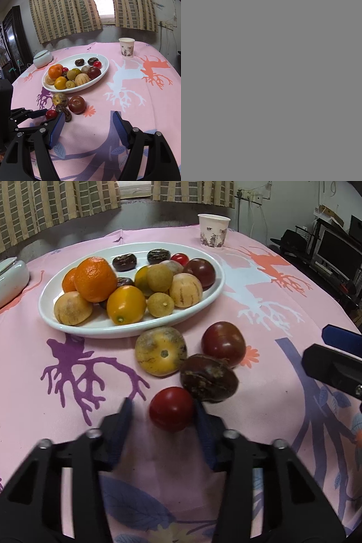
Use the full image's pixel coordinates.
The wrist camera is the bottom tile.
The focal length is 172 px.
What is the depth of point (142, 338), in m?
0.13
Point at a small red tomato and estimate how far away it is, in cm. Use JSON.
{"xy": [172, 408], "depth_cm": 10.3}
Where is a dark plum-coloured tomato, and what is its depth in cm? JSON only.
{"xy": [224, 347], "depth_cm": 12.6}
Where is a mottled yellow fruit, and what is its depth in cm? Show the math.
Pixel: (160, 351)
Endpoints: (137, 362), (185, 342)
Apparent span = √((185 − 137)² + (362 − 342)²) = 52 px
True span ≈ 4.0 cm
Depth = focal length × true span / apparent span = 172 × 4.0 / 52 = 13.2 cm
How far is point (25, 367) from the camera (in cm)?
14.8
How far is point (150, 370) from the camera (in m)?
0.13
